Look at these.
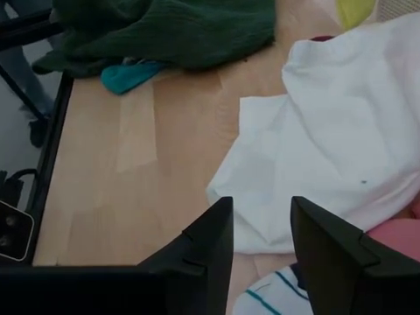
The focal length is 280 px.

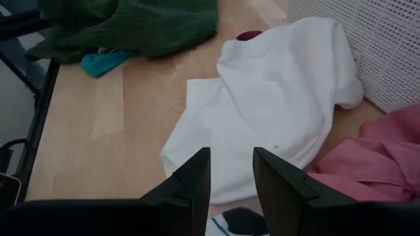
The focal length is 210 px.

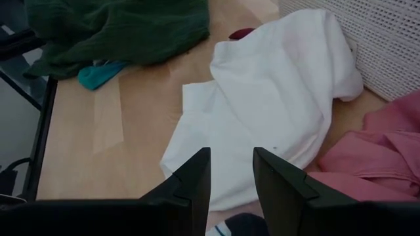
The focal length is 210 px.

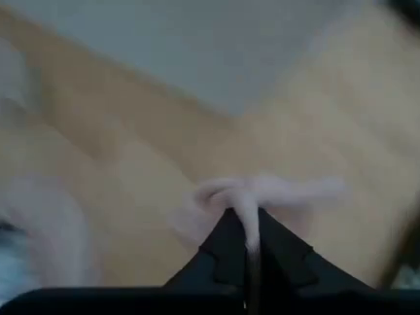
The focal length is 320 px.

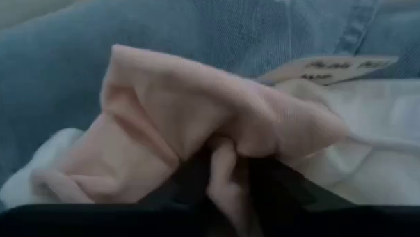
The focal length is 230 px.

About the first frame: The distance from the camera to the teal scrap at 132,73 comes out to 387 millimetres.
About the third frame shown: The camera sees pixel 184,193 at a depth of 62 millimetres.
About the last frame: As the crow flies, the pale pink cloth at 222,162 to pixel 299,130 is 31 millimetres.
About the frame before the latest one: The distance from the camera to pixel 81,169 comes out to 289 millimetres.
